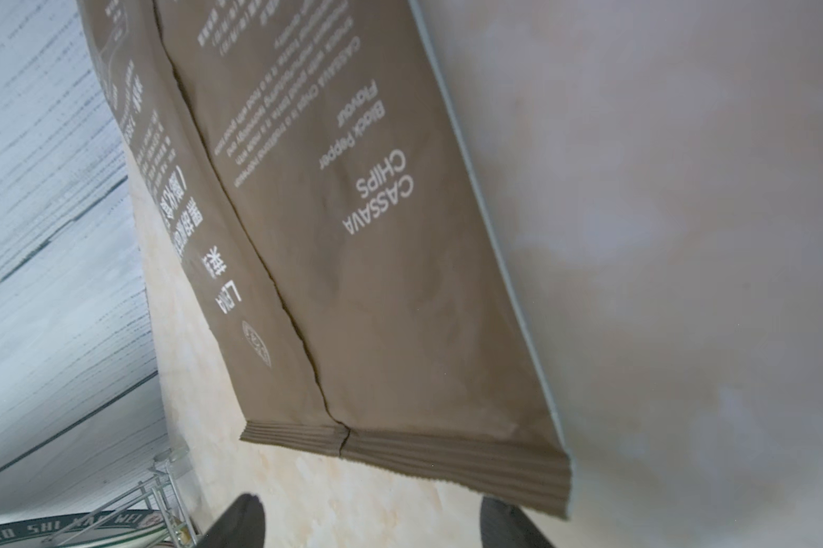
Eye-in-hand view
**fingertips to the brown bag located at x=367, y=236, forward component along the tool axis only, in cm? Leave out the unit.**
3.8

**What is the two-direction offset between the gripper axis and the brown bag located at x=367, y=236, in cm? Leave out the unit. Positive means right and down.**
(-0.3, -5.6)

